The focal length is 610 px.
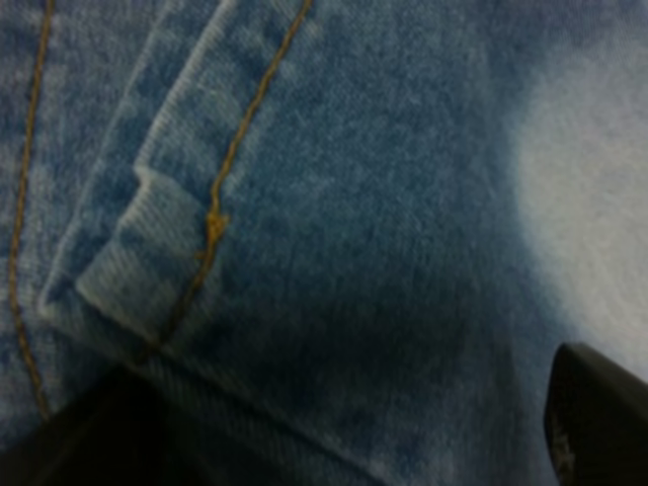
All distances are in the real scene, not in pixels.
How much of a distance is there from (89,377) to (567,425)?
0.087 m

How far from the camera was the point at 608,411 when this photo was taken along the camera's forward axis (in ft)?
0.326

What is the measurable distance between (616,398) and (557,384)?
0.021 metres

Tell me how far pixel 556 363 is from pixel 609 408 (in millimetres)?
19

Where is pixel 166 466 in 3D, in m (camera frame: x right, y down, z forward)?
(-0.030, 0.041, 0.115)

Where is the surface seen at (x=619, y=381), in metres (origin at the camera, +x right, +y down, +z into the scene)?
(0.048, 0.022, 0.101)

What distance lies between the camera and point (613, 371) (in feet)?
0.345

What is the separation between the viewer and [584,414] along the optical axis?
107mm

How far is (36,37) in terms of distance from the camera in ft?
0.376

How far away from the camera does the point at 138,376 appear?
0.112 metres

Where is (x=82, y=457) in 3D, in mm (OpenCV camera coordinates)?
(-36, 30, 90)

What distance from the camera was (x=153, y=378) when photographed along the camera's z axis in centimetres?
11.1

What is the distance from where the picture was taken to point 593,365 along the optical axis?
0.107 m

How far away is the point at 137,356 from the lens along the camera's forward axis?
110mm

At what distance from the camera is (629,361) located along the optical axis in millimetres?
151
